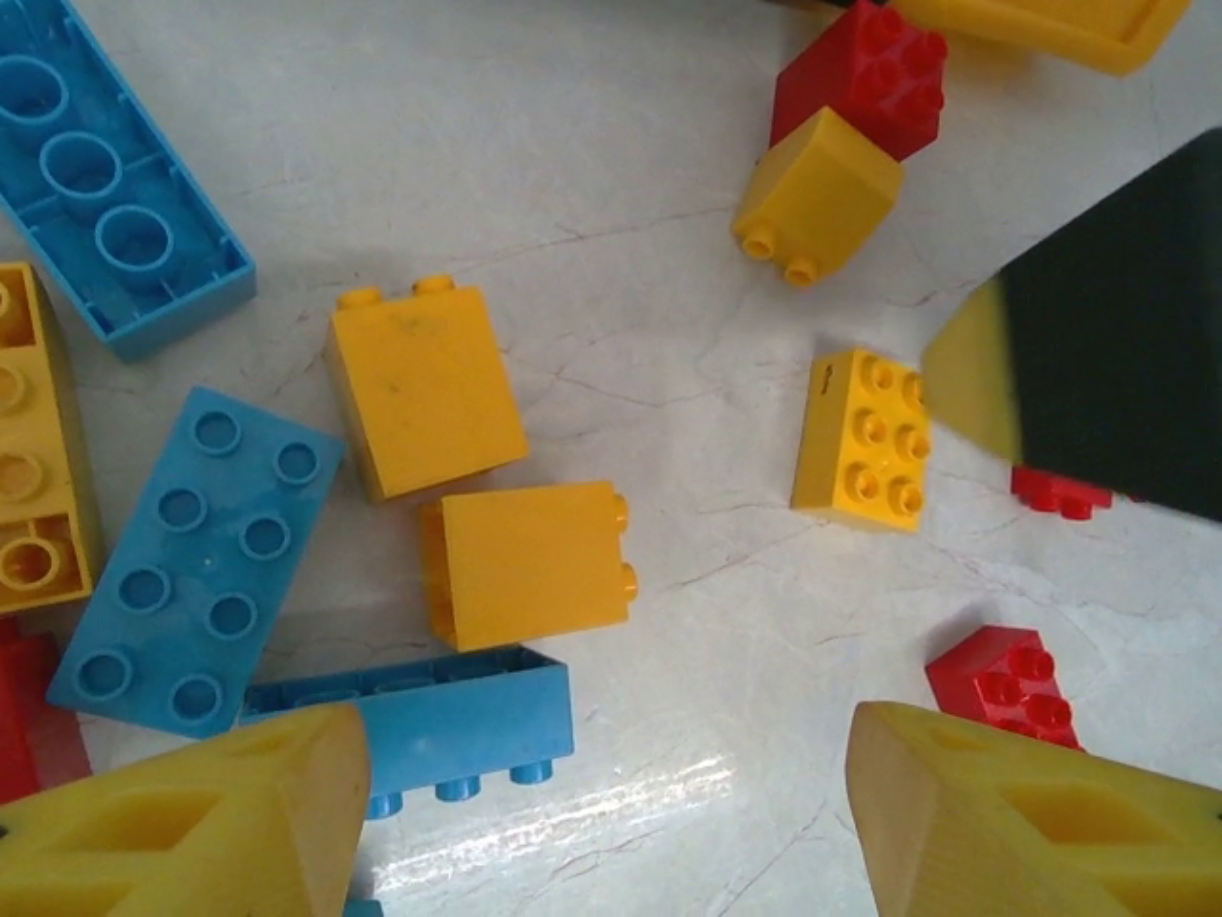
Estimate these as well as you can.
[request] Planning a pinch grasp on the yellow block brick located at (863,453): how wide is it?
[reply] Best guess: 0.037 m.
[request] In this picture, how far from the camera is the orange-yellow brick located at (48,507)?
[reply] 0.136 m.
[request] Planning a pinch grasp on the light blue brick located at (163,650): how wide is it?
[reply] That'd be about 0.031 m.
[request] Give me the longest visible dimension of the light blue brick located at (163,650).
[reply] Probably 0.062 m.
[request] What's the depth to the light blue brick located at (163,650)?
[reply] The camera is 0.139 m from the light blue brick located at (163,650).
[request] Out of the yellow lego located at (417,371) and the yellow block brick located at (863,453), which one is the farther away?
[reply] The yellow block brick sits farther back.
